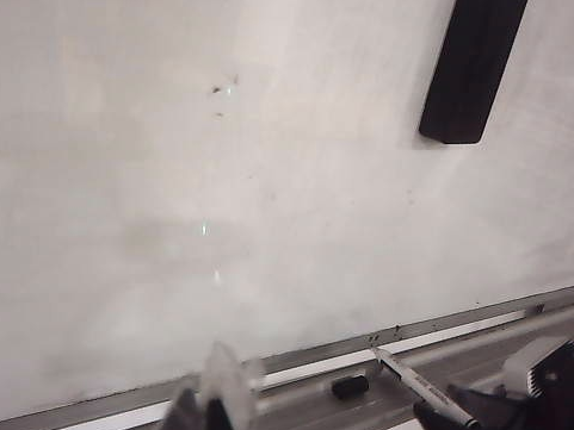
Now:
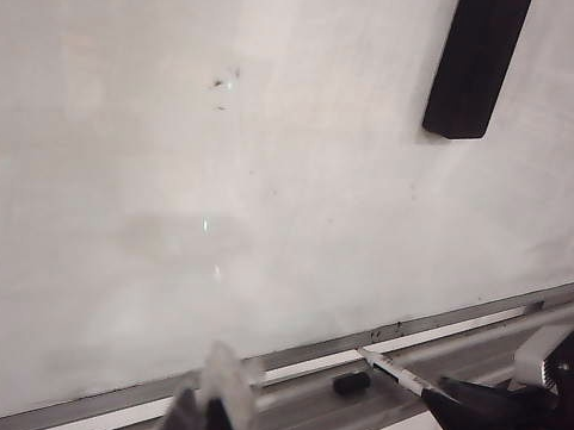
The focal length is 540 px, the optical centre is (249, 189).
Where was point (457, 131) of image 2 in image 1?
[453, 137]
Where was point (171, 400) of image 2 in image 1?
[171, 401]
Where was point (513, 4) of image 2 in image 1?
[507, 12]
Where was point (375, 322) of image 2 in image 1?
[374, 325]
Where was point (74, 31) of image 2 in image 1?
[75, 40]
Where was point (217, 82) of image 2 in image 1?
[216, 89]
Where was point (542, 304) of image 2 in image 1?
[542, 307]
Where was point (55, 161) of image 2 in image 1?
[56, 167]
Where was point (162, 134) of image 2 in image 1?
[162, 140]
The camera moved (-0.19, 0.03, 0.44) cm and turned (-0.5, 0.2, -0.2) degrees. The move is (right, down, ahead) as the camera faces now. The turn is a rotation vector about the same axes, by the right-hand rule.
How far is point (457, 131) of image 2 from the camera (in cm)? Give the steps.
In image 1: (453, 137)
Lens distortion: small
With the camera's turn undone = (453, 137) rotated by (0.5, -0.2, 0.2) degrees = (451, 133)
Shift in x = 451 - 457 = -6 px, too small to triangulate
Depth by eye ≈ 43.0 cm
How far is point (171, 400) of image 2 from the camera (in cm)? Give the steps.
In image 1: (171, 401)
Lens distortion: small
With the camera's turn undone = (171, 401) rotated by (0.5, -0.2, 0.2) degrees = (169, 395)
Shift in y = 395 - 400 = -5 px, too small to triangulate
Depth by eye ≈ 41.0 cm
